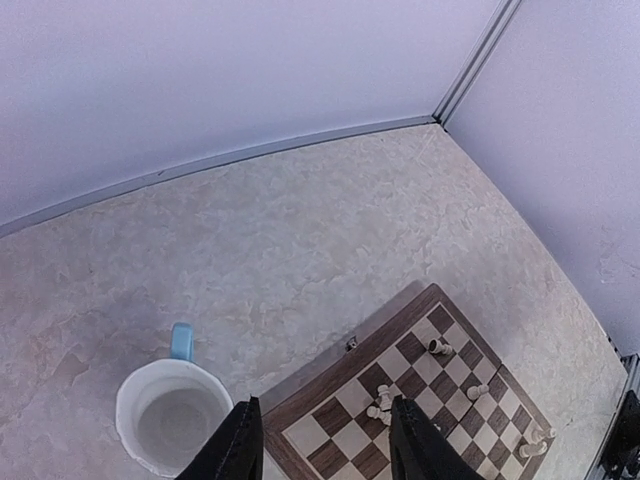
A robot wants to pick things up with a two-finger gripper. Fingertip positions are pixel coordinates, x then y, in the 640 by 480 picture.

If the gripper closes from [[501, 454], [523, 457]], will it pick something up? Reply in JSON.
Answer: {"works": false, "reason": "finger_hits_object"}

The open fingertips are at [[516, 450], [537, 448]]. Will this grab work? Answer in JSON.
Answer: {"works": true}

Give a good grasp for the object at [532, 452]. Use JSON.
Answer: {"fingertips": [[526, 429], [527, 472]]}

